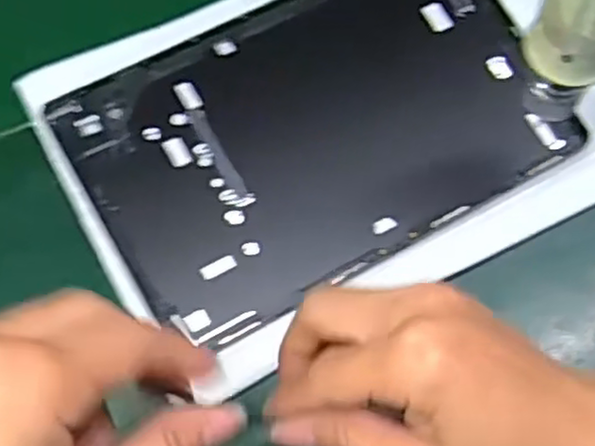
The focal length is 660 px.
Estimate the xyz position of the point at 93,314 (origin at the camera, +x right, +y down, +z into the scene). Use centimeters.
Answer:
(-5.6, 2.7, 20.1)

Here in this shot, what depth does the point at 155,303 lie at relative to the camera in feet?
1.111

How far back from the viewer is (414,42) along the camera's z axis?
0.389 meters

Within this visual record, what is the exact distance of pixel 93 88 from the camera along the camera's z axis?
38.8 centimetres

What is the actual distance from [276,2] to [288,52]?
30 mm

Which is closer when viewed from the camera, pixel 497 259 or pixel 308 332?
pixel 308 332

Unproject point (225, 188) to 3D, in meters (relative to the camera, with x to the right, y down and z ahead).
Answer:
(-0.034, -0.016, 0.362)

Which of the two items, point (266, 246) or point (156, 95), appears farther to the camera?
point (156, 95)

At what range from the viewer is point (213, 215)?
0.357 metres

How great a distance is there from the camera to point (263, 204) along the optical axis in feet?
1.170

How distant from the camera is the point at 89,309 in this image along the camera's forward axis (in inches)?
8.01

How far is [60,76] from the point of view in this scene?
397 millimetres

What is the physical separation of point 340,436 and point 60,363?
0.307 ft

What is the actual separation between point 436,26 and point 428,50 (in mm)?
14

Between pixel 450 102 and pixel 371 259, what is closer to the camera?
pixel 371 259

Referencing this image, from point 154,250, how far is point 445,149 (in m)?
0.159

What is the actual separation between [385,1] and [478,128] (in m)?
0.092

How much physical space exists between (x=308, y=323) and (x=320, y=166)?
145 mm

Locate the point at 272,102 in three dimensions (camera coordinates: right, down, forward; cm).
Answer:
(-1.0, -6.2, 38.1)

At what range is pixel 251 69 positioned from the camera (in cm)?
38.9

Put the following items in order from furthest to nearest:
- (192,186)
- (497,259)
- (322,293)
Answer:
(192,186) → (497,259) → (322,293)

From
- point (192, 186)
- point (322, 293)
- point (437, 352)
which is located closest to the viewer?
point (437, 352)

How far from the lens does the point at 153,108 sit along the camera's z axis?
0.381 metres
